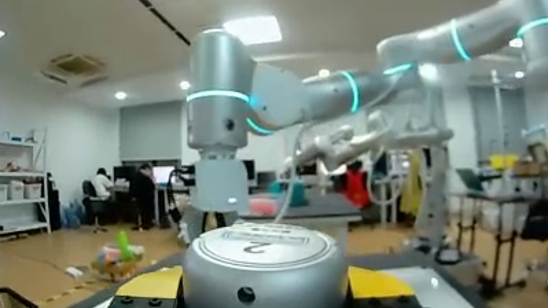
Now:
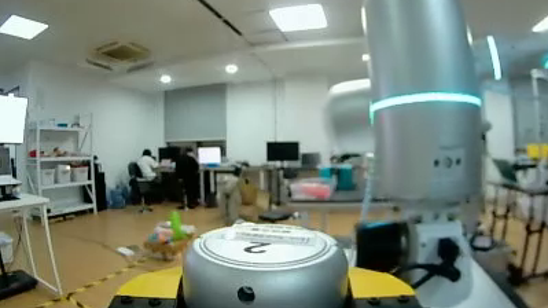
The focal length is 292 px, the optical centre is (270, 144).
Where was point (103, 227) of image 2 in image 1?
[57, 247]
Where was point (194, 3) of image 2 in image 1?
[146, 13]
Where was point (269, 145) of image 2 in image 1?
hidden
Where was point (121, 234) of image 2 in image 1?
[75, 254]
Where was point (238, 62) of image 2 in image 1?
[191, 78]
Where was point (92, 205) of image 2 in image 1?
[46, 224]
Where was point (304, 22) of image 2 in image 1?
[258, 35]
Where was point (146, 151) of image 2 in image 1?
[100, 170]
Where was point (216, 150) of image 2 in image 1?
[170, 169]
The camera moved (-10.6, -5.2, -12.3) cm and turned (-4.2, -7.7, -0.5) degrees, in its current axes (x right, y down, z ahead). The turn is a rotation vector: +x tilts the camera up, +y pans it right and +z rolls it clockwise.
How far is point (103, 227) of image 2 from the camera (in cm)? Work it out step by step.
Match in image 1: (57, 247)
Lens distortion: too large to triangulate
Depth by eye ≈ 349.6 cm
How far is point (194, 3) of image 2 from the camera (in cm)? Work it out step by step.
Match in image 1: (146, 13)
Lens distortion: too large to triangulate
Depth by eye ≈ 281.0 cm
